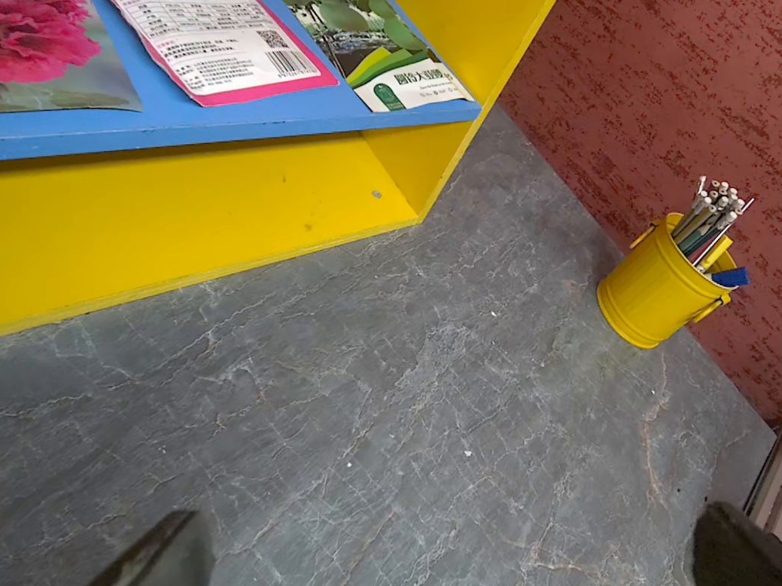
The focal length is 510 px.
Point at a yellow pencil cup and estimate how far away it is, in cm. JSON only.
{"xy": [656, 288], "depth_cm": 52.7}
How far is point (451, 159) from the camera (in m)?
0.47
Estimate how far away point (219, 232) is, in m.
0.39
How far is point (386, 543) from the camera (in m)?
0.33
